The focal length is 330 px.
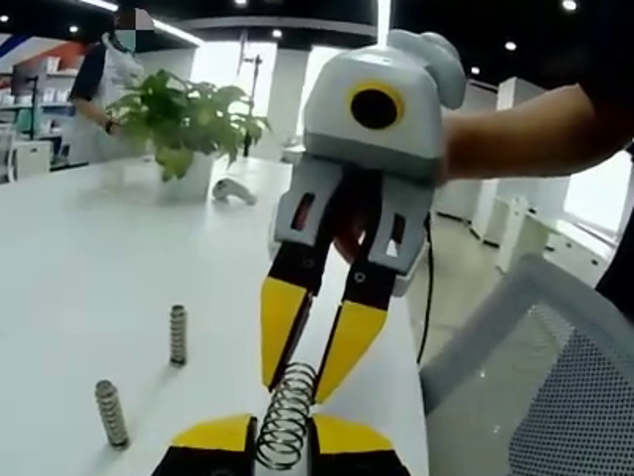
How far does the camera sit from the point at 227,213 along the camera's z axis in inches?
28.94

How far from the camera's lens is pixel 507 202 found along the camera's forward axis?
13.543 ft

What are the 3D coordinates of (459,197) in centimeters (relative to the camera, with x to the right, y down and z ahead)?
(231.8, -67.4, 504.3)

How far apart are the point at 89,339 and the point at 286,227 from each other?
0.791ft

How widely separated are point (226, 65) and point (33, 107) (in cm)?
302.8

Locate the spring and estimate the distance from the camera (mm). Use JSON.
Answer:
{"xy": [287, 415], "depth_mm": 110}

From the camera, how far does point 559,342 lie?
0.692 ft

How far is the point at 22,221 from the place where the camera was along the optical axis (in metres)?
0.482

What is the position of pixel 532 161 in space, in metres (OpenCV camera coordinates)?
(0.208, -0.076, 0.267)

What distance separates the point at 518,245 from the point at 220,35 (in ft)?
17.178

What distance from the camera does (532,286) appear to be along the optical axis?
25.6 centimetres

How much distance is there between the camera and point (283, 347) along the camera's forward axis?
5.28 inches

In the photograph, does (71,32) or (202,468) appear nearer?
(202,468)

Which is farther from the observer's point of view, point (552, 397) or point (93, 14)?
point (93, 14)

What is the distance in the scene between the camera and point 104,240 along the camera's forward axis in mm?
476

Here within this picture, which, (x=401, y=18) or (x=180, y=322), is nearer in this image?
(x=180, y=322)

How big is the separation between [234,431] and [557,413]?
9.37 inches

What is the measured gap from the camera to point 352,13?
387.0 cm
